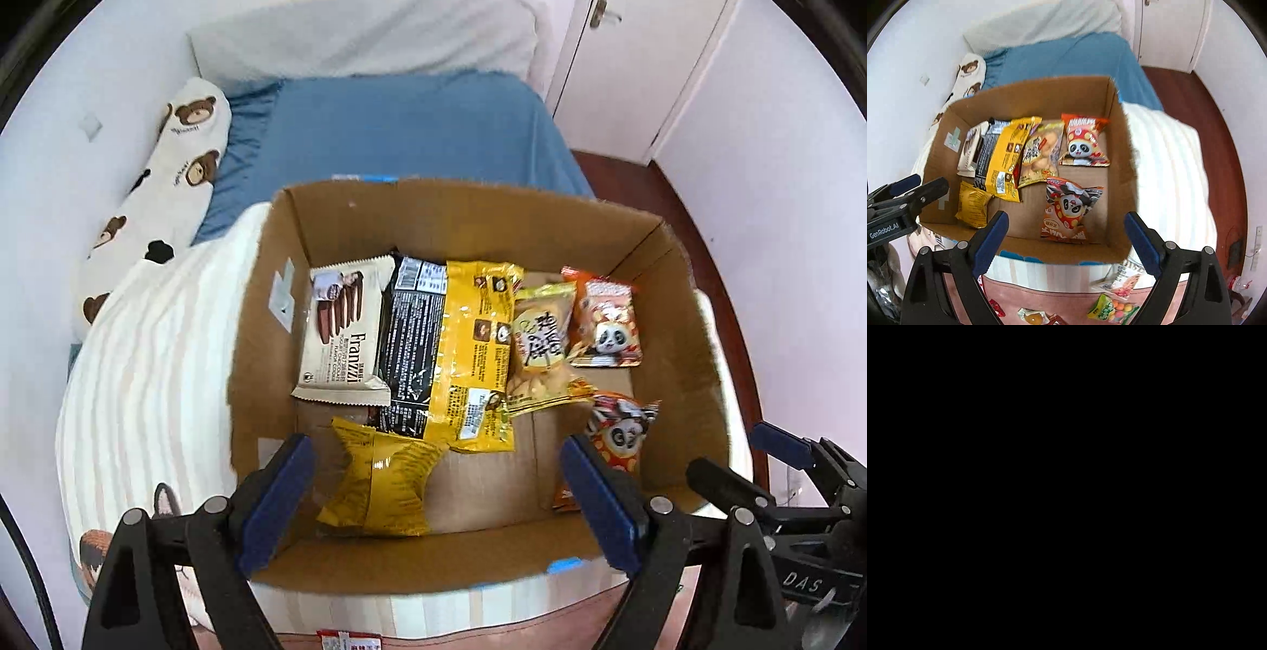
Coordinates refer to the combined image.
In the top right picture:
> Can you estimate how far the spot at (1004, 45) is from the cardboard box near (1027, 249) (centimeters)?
163.2 centimeters
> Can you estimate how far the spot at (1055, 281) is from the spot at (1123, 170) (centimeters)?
23.6 centimeters
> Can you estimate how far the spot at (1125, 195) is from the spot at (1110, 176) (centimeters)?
7.1 centimeters
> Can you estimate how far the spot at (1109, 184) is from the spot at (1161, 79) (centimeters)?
170.7 centimeters
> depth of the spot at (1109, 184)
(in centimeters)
24.9 centimeters
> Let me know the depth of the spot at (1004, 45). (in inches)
40.6 inches
